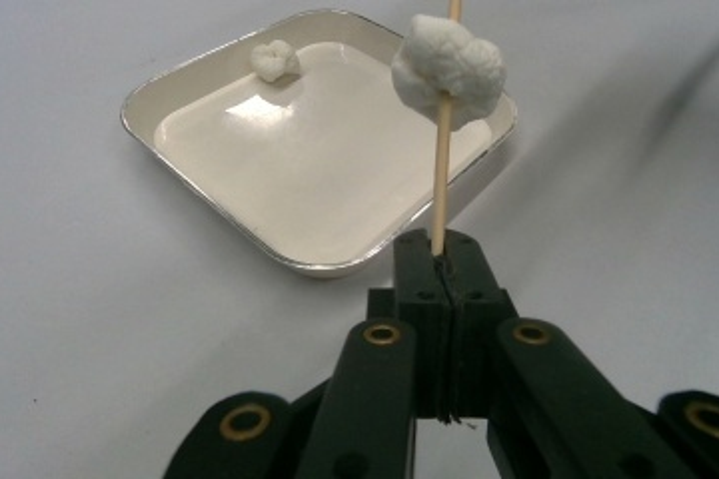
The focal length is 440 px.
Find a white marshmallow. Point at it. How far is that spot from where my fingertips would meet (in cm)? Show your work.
Where the fingertips would meet: at (424, 268), depth ≈ 11.4 cm
White marshmallow: at (448, 62), depth ≈ 10.2 cm
Forward = object depth - fingertip depth = 10.2 - 11.4 = -1.2 cm
Right of the fingertips ≈ 0.5 cm
Down from the fingertips ≈ -4.9 cm
Distance = √(forward² + right² + down²) = √((-1.2)² + 0.5² + (-4.9)²) = 5.1 cm
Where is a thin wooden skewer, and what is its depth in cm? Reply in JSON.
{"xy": [444, 106], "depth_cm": 11.6}
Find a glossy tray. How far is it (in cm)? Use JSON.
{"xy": [304, 150], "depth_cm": 21.3}
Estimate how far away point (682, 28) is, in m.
0.323
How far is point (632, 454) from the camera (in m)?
0.047
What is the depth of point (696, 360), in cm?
16.3
